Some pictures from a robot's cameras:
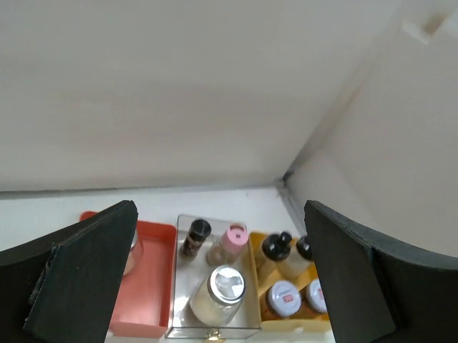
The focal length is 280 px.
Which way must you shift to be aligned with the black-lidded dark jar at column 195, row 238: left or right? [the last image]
Left.

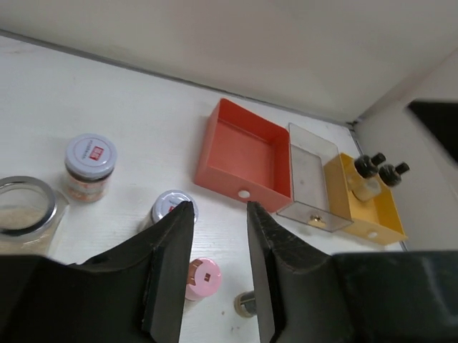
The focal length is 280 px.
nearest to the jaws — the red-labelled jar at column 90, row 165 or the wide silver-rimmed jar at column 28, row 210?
The red-labelled jar.

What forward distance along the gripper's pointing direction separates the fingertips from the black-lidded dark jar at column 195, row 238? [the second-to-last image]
Around 16.3 centimetres.

